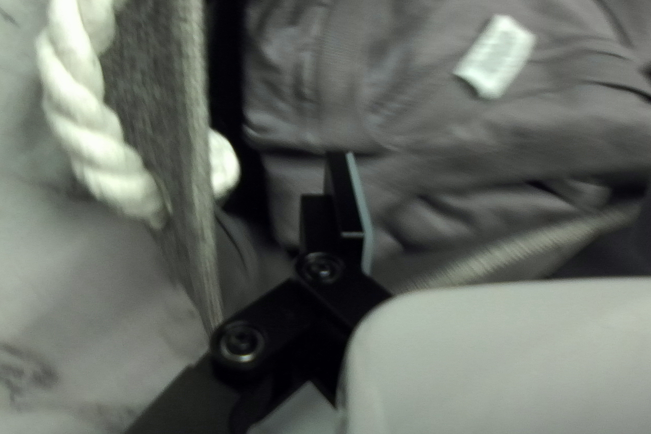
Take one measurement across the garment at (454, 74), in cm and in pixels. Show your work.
True span: about 17.6 cm
Edges: (245, 74), (644, 74)
Span in the image = 644 - 245 = 399 px
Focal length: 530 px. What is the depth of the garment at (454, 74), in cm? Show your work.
Distance from the camera = focal length * true span / span in the image = 530 * 17.6 / 399 = 23.4 cm
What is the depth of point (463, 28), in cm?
23.0
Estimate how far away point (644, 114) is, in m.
0.230
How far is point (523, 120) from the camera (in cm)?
22.9
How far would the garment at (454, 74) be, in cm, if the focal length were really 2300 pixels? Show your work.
Distance from the camera = focal length * true span / span in the image = 2300 * 17.6 / 399 = 101.5 cm
